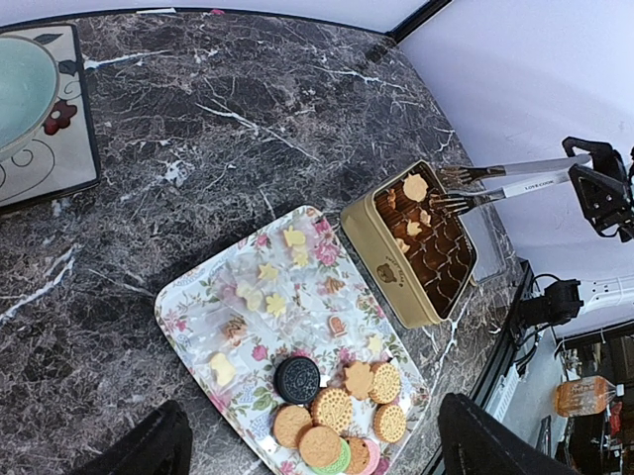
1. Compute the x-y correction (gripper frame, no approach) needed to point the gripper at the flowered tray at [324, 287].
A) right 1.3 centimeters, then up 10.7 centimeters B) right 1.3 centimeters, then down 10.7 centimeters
B) right 1.3 centimeters, then down 10.7 centimeters
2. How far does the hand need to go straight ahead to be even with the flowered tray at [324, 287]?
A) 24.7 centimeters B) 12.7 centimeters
A) 24.7 centimeters
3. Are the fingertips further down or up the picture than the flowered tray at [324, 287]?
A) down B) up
A) down
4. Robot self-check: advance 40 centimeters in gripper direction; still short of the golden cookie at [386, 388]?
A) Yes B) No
B) No
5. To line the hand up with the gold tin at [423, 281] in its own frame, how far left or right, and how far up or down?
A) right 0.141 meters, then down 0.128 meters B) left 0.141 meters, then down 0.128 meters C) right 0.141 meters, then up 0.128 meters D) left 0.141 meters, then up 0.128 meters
A) right 0.141 meters, then down 0.128 meters
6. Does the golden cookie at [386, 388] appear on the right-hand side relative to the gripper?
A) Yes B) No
A) Yes
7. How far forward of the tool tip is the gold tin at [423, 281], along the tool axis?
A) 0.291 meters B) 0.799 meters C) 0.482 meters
A) 0.291 meters
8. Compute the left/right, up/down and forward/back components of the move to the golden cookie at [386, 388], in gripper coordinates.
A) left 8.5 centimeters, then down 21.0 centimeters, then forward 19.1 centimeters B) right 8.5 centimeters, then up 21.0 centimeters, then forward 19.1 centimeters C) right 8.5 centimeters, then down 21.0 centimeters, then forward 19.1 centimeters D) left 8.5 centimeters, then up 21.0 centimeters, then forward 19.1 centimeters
C) right 8.5 centimeters, then down 21.0 centimeters, then forward 19.1 centimeters
